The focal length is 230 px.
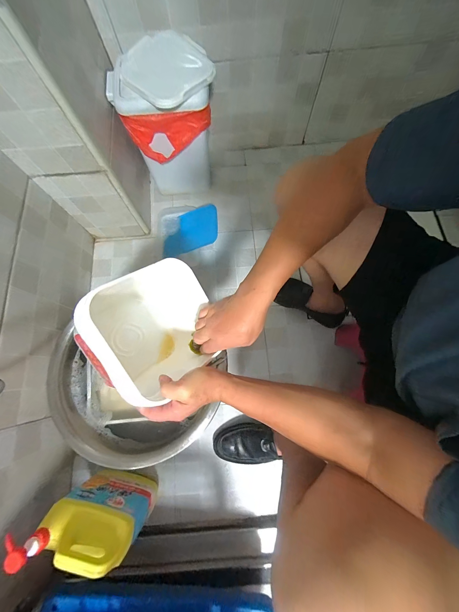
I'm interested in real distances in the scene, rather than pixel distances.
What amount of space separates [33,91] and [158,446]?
78.4cm

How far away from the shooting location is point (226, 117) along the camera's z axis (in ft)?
2.789

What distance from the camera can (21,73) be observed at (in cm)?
39.9

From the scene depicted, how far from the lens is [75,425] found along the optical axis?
1.949 feet

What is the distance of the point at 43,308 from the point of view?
2.020 feet

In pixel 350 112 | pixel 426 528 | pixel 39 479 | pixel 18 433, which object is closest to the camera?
pixel 426 528

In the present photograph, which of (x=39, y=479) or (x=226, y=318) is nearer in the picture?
(x=226, y=318)

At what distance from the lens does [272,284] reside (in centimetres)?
34.9

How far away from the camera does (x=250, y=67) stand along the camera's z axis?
0.713m

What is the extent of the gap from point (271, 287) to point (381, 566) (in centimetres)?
31.8

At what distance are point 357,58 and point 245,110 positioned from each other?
14.11 inches

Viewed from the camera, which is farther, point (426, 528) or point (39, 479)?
point (39, 479)

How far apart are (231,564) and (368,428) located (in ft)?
1.923

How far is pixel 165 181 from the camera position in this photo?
2.824 feet

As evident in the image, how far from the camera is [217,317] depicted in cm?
40.1

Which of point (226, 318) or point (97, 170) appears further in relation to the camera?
point (97, 170)

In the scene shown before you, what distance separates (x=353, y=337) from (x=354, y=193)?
21.70 inches

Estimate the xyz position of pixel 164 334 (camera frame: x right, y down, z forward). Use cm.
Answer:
(-16.7, 7.4, 59.5)

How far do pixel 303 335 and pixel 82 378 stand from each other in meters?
0.675

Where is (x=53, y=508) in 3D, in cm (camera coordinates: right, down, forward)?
(-36.1, 41.4, 47.6)

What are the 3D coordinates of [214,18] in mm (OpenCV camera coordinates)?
(-40, -768, 623)

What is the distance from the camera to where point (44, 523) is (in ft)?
1.483

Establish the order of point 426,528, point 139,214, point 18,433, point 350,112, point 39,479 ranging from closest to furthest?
point 426,528 → point 18,433 → point 39,479 → point 139,214 → point 350,112
